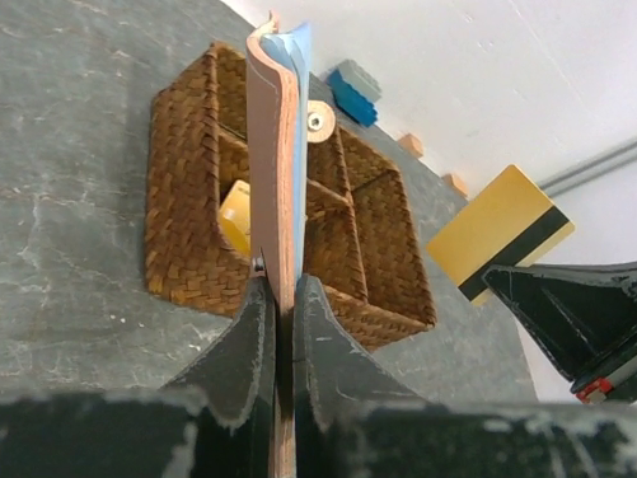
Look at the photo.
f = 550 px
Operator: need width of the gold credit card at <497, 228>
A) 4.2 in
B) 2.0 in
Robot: B
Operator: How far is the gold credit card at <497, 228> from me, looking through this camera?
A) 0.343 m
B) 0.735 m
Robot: A
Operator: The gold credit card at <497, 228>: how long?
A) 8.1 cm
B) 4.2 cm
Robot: A
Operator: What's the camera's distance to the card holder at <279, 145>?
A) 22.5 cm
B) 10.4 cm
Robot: B
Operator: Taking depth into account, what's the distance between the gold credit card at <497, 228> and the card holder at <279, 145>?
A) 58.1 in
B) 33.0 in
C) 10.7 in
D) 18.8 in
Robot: C
